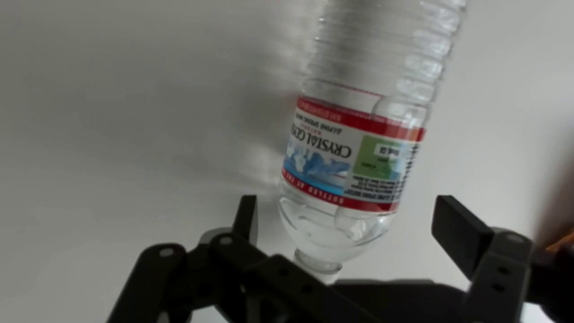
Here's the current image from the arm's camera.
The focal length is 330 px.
[request] Give the depth of the spot at 104,187 relative to the camera.
[reply] 18 cm
[request] Distance from camera to the spot at 150,215 minus distance to the spot at 387,51: what is it?
[reply] 5 cm
[request] At what distance from the camera does the spot at 155,166 appear?
[reply] 18 cm
[request] Let me know the depth of the spot at 350,50.
[reply] 14 cm
[request] Between the spot at 487,13 and the spot at 456,262, which is nearer the lens?
[reply] the spot at 456,262
[request] What is the direct line distance between the spot at 150,215 and the spot at 387,51?
[reply] 15 cm
[request] Not the pixel distance, the real one: how far is the spot at 350,50 from the spot at 155,166?
[reply] 12 cm
